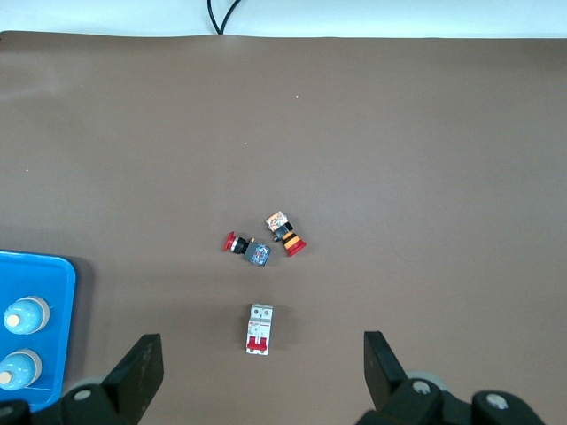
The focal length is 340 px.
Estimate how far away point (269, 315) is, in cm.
56.9
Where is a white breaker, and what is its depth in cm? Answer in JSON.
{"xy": [260, 312], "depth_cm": 57.2}
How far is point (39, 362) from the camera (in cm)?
60.3
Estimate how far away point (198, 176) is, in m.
0.625
